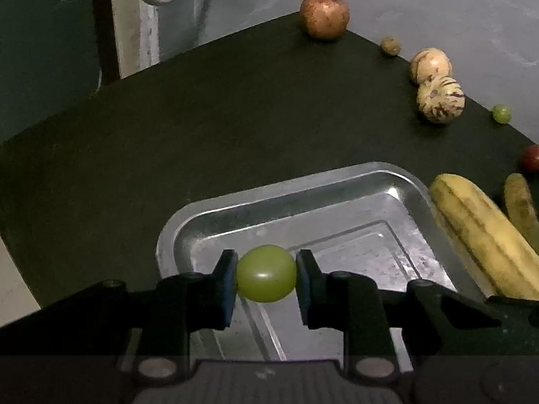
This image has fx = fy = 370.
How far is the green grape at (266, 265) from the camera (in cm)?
14.7
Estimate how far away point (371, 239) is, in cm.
25.2
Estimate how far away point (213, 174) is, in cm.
27.3
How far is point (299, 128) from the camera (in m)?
0.323
